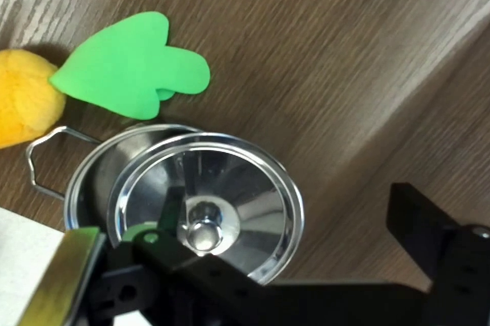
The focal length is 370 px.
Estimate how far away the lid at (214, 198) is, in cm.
18.3
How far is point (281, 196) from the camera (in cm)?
18.0
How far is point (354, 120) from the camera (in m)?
0.212
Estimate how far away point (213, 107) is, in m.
0.201
